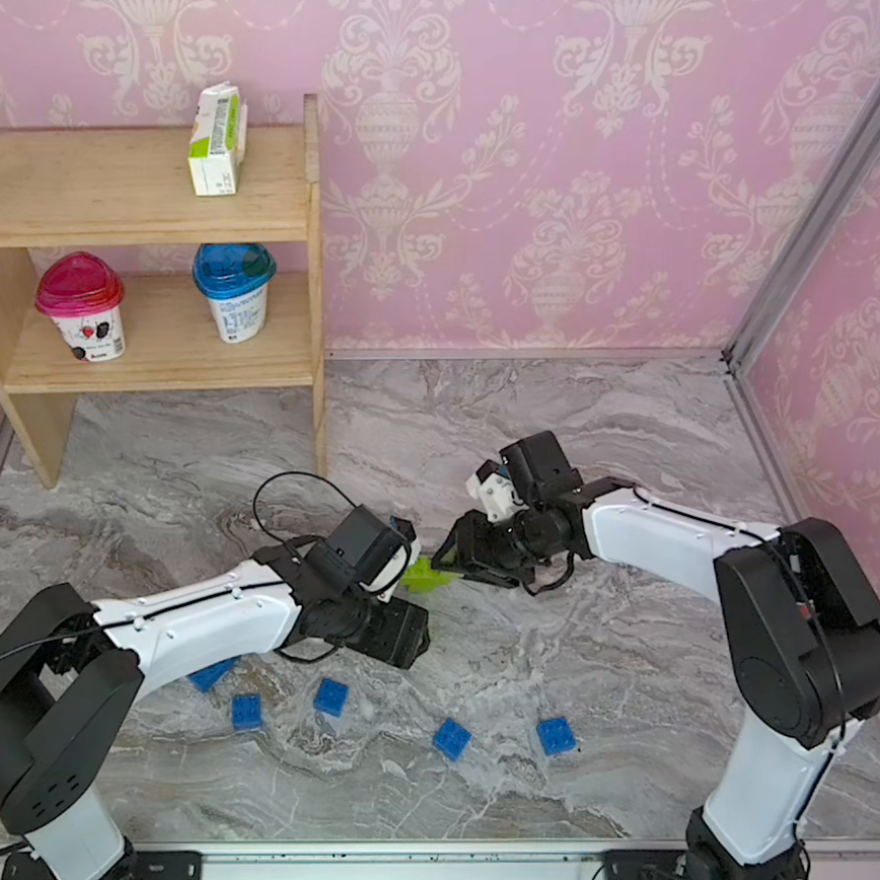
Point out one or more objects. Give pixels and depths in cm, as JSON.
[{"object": "pink lid yogurt cup", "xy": [82, 291], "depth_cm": 84.7}, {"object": "blue small lego", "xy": [332, 697], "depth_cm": 86.3}, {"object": "blue small lego", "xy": [245, 710], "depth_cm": 85.5}, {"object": "blue small lego", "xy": [558, 737], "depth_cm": 83.5}, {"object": "blue lid yogurt cup", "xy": [237, 276], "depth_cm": 87.8}, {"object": "blue small lego", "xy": [451, 737], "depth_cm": 83.4}]
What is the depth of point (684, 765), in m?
0.832
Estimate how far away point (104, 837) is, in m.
0.621
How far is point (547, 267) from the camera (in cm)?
112.8
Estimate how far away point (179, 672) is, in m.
0.544
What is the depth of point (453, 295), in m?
1.171
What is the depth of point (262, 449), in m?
1.113
